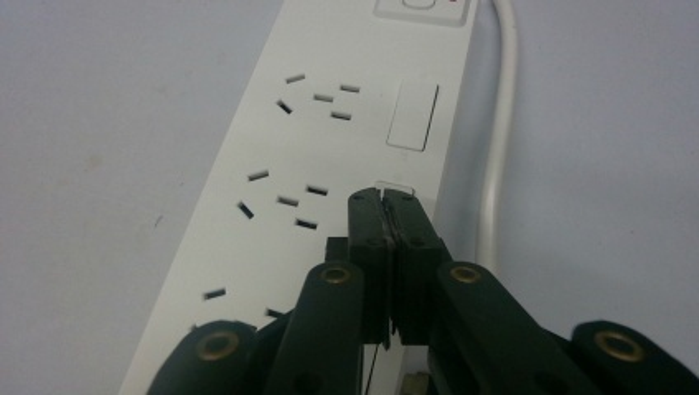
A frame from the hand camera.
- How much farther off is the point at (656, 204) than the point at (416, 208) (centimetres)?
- 4.9 cm
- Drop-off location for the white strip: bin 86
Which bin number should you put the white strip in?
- It should go in bin 86.
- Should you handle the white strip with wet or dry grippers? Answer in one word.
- Dry
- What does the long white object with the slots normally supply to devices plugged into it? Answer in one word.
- Electricity
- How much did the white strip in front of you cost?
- I can't tell its price from a photo.
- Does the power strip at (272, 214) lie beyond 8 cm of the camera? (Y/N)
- Y
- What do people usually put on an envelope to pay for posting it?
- A postage stamp
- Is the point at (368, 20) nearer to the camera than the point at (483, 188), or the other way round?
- the point at (483, 188)
